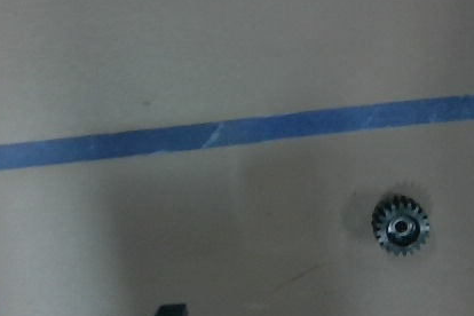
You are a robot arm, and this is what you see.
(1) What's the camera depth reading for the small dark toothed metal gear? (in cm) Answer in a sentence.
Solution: The distance from the camera to the small dark toothed metal gear is 21.4 cm.
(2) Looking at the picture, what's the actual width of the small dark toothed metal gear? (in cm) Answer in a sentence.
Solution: The width of the small dark toothed metal gear is 2.2 cm.
